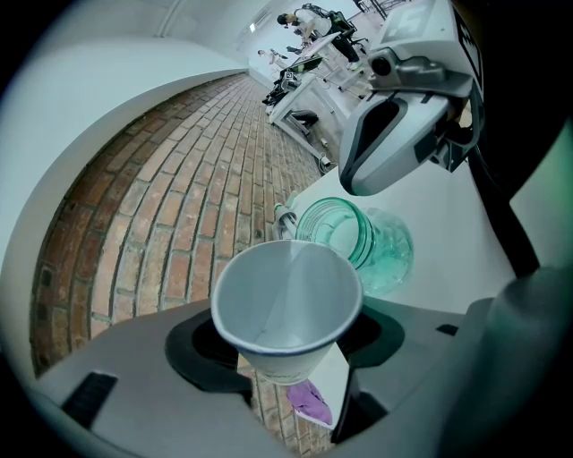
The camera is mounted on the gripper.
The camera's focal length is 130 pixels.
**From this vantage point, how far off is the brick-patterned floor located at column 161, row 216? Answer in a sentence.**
From where the picture was taken, the brick-patterned floor located at column 161, row 216 is about 29.0 cm away.

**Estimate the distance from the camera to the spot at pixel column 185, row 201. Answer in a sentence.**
The depth of the spot at pixel column 185, row 201 is 35.5 cm.

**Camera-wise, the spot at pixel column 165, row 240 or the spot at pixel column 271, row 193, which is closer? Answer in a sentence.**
From the camera's viewpoint, the closer of the spot at pixel column 165, row 240 and the spot at pixel column 271, row 193 is the spot at pixel column 165, row 240.

